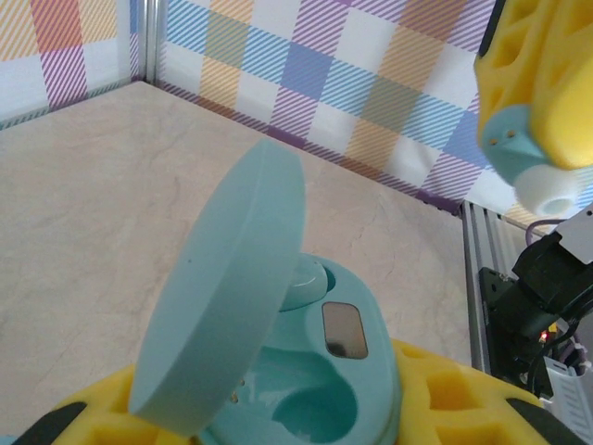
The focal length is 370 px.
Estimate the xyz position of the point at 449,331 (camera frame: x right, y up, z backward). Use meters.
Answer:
(0.202, -0.137, -0.460)

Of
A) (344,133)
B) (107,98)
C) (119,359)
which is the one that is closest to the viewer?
(119,359)

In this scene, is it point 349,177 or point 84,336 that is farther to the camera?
point 349,177

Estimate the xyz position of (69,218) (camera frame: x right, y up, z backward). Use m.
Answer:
(-0.264, 0.006, -0.431)

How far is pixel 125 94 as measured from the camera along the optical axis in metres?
0.697

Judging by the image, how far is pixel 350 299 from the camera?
0.299ft

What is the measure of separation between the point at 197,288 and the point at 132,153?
1.835ft

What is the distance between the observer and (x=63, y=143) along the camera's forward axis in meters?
0.533

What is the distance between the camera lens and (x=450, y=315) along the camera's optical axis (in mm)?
483

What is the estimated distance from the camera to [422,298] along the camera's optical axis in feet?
1.613

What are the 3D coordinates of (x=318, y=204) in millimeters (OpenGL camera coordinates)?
(44, 31, -593)

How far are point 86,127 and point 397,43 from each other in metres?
0.545

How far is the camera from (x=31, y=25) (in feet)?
1.728

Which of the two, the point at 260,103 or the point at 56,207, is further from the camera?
the point at 260,103

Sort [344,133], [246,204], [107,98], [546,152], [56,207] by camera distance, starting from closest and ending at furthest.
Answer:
[246,204]
[546,152]
[56,207]
[107,98]
[344,133]

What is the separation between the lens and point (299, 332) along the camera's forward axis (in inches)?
3.18

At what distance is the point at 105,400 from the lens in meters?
0.067

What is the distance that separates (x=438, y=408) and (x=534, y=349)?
0.485 m

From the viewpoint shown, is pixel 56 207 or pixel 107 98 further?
pixel 107 98

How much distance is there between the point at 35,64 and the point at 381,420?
699 millimetres

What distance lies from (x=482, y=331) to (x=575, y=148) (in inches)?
18.21

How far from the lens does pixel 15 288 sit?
0.346 meters

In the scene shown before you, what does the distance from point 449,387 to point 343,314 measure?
2.7 centimetres
